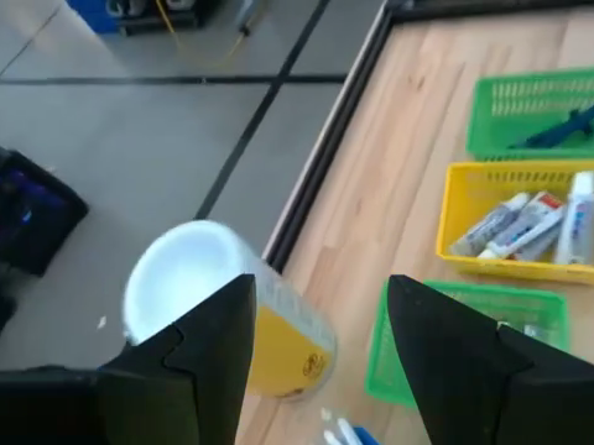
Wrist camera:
Input: I need the approach-axis distance from the fingertips to the toothpaste tubes at pixel column 532, row 225. Reply in plain English.
Output: For the fingertips to be even with the toothpaste tubes at pixel column 532, row 225, the arm must advance 270mm.
Input: To grab the yellow bin at pixel column 532, row 173, do I steer left or right? Reply in plain English.
Output: The lateral correction needed for the yellow bin at pixel column 532, row 173 is to the right.
Input: what depth is the yellow bin at pixel column 532, row 173 at
Reply in plain English.
Output: In this image, the depth of the yellow bin at pixel column 532, row 173 is roughly 398mm.
Input: Which side would I find the toothpaste tubes at pixel column 532, row 225 on relative to my fingers, left or right? Reply in plain English.
Output: The toothpaste tubes at pixel column 532, row 225 lies to the gripper's right.
